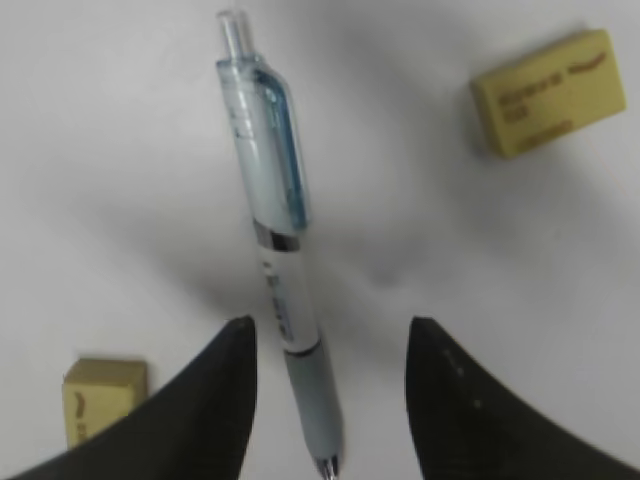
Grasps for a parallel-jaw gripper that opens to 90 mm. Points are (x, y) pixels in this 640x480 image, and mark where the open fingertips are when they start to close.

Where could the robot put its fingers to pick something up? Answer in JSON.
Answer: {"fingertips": [[521, 8], [562, 169]]}

